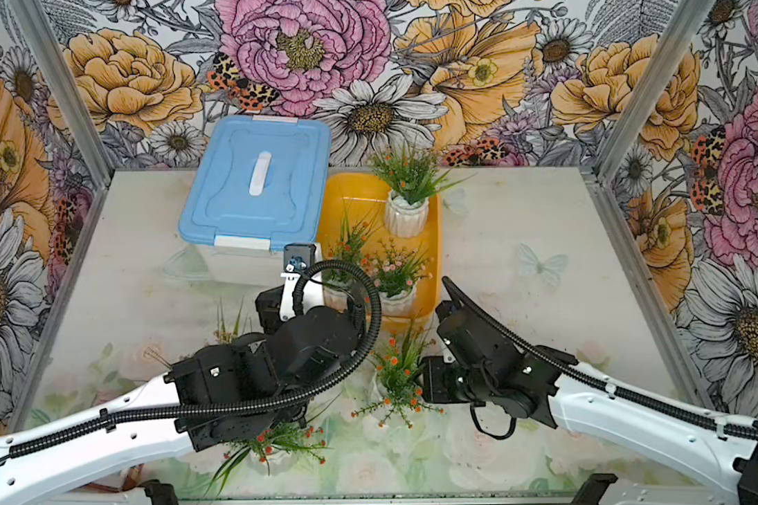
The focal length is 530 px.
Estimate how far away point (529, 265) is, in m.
1.068
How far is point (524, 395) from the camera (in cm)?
60.1
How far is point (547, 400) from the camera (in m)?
0.576
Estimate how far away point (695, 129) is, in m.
0.979
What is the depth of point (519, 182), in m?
1.241
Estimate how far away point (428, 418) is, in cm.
87.2
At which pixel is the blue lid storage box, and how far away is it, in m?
(258, 184), 0.968 m
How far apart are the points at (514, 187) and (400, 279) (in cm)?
49.9
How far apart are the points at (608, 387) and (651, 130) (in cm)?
78.4
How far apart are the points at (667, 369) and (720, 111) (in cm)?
46.2
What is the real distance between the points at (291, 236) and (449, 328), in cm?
33.1
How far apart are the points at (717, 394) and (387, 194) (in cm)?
68.7
